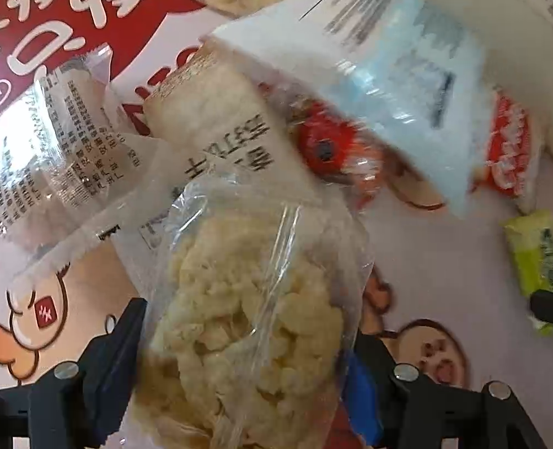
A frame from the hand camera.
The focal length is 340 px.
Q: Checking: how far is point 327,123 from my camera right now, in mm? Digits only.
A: 151
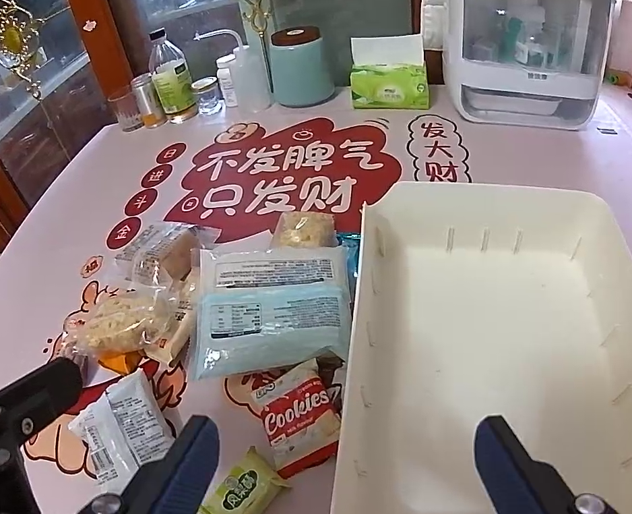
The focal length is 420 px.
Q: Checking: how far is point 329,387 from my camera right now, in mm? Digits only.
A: 324
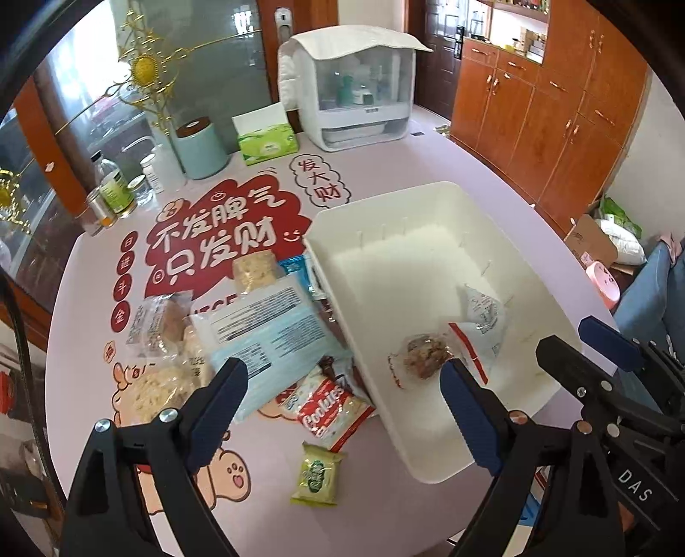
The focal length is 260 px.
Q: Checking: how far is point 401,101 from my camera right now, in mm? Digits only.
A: 486
